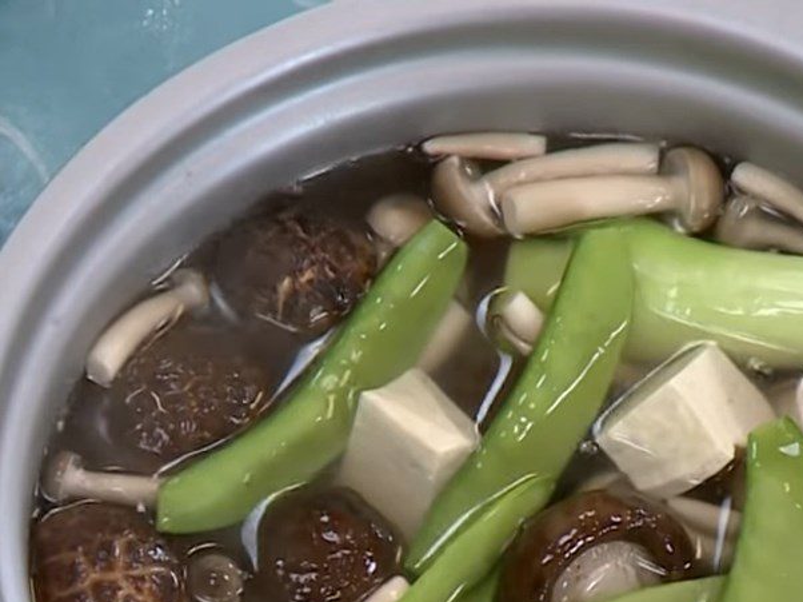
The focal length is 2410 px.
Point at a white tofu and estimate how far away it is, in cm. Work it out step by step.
Position in the image: (682, 422)
Endpoints: (615, 465), (747, 379)
Apparent span = sqrt((747 - 615)^2 + (465 - 379)^2) = 158 px
Actual span: about 3.1 cm
Distance from the camera = focal length * actual span / apparent span = 2410 * 3.1 / 158 = 47.3 cm
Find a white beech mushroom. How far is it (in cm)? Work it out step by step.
Position in the image: (620, 196)
Endpoints: (500, 212), (722, 183)
Apparent span = sqrt((722 - 500)^2 + (212 - 183)^2) = 224 px
Actual span: about 4.6 cm
Distance from the camera = focal length * actual span / apparent span = 2410 * 4.6 / 224 = 49.5 cm
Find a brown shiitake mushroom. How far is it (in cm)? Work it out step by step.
Position in the image: (575, 547)
Endpoints: (500, 585), (678, 521)
Apparent span = sqrt((678 - 500)^2 + (585 - 521)^2) = 189 px
Actual span: about 3.6 cm
Distance from the camera = focal length * actual span / apparent span = 2410 * 3.6 / 189 = 45.9 cm
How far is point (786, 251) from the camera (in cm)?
49.7
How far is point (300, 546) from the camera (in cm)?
46.5
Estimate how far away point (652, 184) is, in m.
0.500
